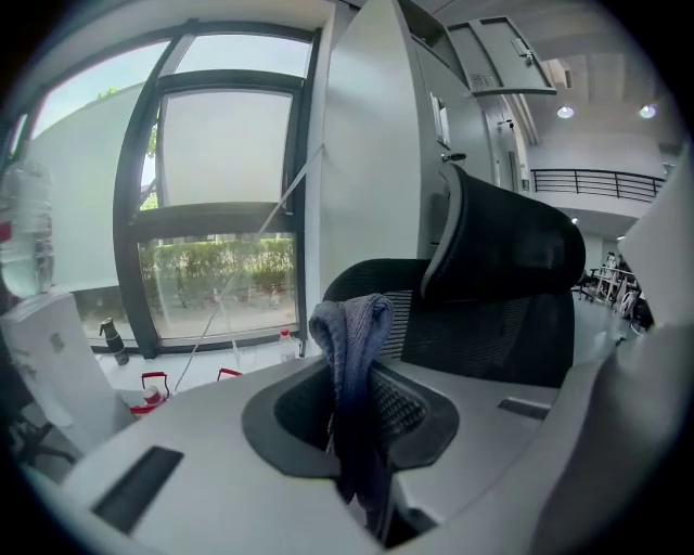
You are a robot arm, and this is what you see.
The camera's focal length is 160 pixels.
Answer this for the image: the blue-grey cloth seen at [350, 331] closer to the camera than the surface at [377, 171]?
A. No B. Yes
=> B
For this photo, is the surface at [335, 287] or the surface at [195, 289] closer to the camera?
A. the surface at [335, 287] B. the surface at [195, 289]
=> A
depth of the surface at [332, 204]
A. 1431 mm B. 258 mm C. 457 mm D. 809 mm
=> C
Let me know whether the surface at [478, 154] is farther from the camera than 140 mm.
A. Yes B. No
=> A
i need the depth for the surface at [408, 286]
A. 180 mm B. 82 mm
=> A
the depth at the surface at [375, 234]?
A. 147 mm B. 291 mm C. 74 mm D. 577 mm
=> B
Next, the distance between the blue-grey cloth seen at [350, 331] and the surface at [195, 289].
A. 996 mm B. 273 mm C. 420 mm D. 647 mm
=> A
